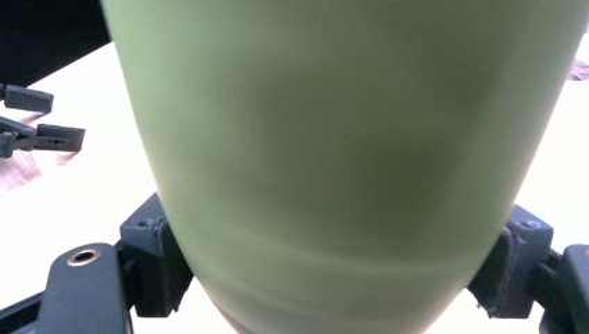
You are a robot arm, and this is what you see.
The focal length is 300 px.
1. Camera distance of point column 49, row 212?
About 0.264 m.
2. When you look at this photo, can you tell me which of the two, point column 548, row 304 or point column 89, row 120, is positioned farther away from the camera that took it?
It's point column 89, row 120.
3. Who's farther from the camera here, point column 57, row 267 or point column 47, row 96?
point column 47, row 96
